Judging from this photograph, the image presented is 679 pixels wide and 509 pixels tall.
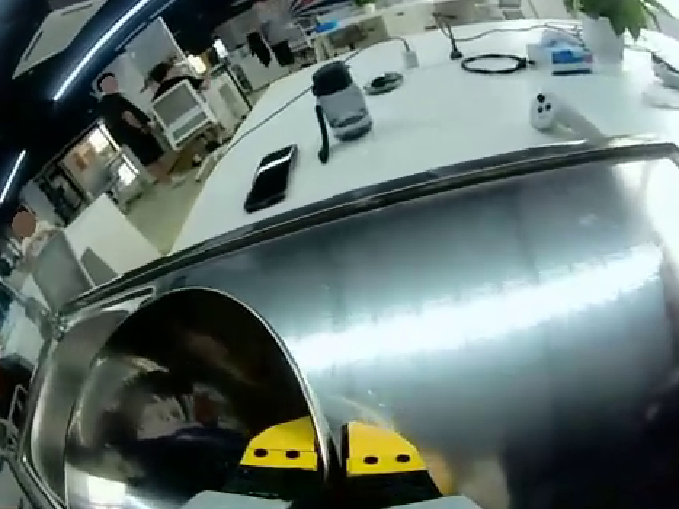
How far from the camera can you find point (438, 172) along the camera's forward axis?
271mm

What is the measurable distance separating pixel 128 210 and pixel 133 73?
1.96m

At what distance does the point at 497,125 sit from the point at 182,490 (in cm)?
52.4

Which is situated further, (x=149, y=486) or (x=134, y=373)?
(x=134, y=373)

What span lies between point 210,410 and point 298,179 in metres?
0.37

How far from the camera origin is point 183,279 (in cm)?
34.0

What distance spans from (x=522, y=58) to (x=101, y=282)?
2.16 m

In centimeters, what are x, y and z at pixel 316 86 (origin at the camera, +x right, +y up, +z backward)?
(-3.6, 26.8, -43.6)

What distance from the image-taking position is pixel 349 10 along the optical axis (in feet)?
8.78

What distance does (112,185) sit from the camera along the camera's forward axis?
3583 mm

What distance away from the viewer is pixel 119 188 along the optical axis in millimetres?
3684

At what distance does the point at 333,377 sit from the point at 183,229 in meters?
0.46

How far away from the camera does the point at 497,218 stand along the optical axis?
0.22m

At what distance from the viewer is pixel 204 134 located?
297.0 centimetres

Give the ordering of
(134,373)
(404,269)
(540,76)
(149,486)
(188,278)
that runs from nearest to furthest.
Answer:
(149,486) → (134,373) → (404,269) → (188,278) → (540,76)

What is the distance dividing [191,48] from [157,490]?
4.21 m

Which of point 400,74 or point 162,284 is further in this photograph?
point 400,74

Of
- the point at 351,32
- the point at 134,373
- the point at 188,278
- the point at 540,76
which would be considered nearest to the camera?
the point at 134,373

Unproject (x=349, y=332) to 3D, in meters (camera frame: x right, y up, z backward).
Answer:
(0.007, -0.054, -0.208)

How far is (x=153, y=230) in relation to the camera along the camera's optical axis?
2594 millimetres

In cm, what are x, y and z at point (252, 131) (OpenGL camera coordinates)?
(-22.7, 32.4, -73.8)

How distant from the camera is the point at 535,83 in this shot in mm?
437

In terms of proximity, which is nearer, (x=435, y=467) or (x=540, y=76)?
(x=435, y=467)
